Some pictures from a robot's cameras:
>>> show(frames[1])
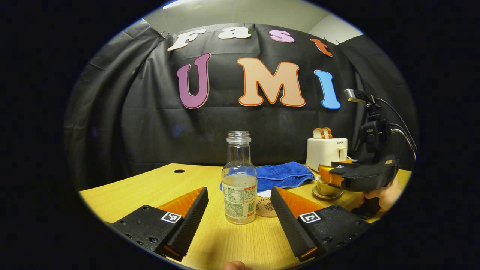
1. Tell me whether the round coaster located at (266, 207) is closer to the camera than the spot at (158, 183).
Yes
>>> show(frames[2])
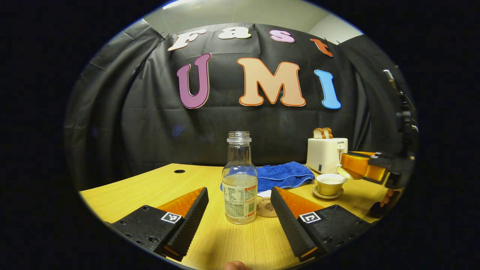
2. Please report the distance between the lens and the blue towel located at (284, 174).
382 millimeters
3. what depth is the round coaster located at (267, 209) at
223 millimeters
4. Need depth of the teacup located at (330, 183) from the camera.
219 millimeters
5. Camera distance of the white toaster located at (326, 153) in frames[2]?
362 millimeters
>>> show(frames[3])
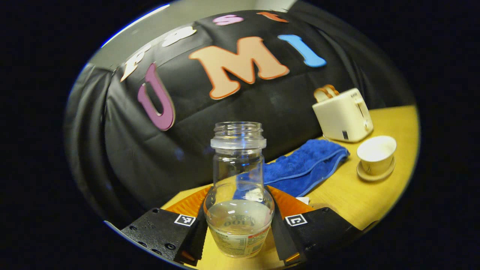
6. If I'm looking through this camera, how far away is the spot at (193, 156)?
490 millimeters
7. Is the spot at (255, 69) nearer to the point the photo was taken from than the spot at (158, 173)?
Yes
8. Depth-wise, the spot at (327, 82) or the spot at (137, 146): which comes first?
The spot at (327, 82)
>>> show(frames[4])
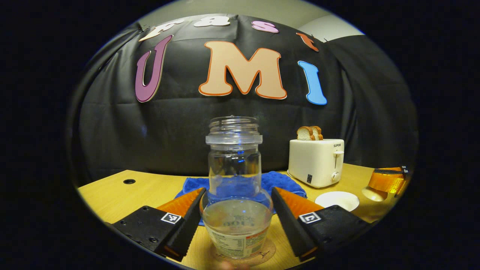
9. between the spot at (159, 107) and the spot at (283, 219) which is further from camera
The spot at (159, 107)
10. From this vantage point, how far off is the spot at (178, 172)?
406 millimeters
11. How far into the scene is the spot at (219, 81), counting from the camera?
374 millimeters
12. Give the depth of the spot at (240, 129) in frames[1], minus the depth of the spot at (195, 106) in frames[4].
198 millimeters
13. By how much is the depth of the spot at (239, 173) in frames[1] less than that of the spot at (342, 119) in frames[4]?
368 millimeters
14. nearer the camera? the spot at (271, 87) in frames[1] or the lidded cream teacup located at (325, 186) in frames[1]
The lidded cream teacup located at (325, 186) in frames[1]
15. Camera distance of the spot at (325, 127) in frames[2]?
549 millimeters
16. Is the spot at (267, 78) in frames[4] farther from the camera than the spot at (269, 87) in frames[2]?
No
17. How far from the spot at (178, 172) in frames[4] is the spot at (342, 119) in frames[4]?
933 millimeters
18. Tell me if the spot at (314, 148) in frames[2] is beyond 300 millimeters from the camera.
Yes
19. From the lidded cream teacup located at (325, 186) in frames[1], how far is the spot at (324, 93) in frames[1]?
607 millimeters
